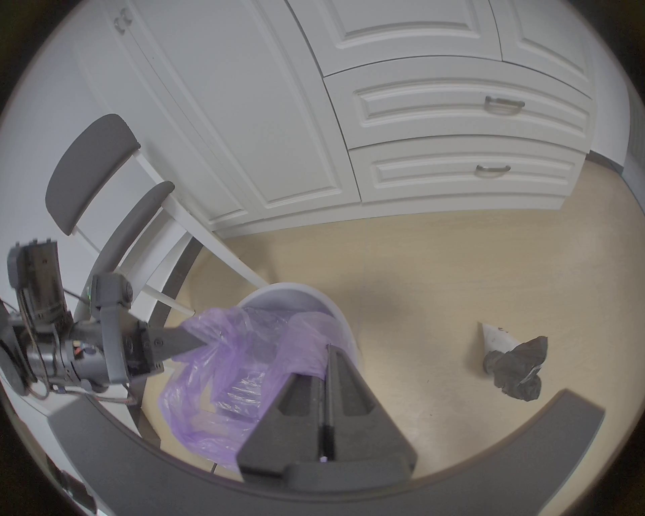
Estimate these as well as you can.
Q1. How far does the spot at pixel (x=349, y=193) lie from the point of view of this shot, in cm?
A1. 52.0 cm

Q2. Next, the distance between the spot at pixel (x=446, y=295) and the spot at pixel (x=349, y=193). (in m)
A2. 0.397 m

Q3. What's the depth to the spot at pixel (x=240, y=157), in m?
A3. 0.463 m

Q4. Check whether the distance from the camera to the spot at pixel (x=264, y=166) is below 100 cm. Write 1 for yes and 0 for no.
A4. 1

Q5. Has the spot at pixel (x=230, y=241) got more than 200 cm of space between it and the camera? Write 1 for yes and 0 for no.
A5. 0

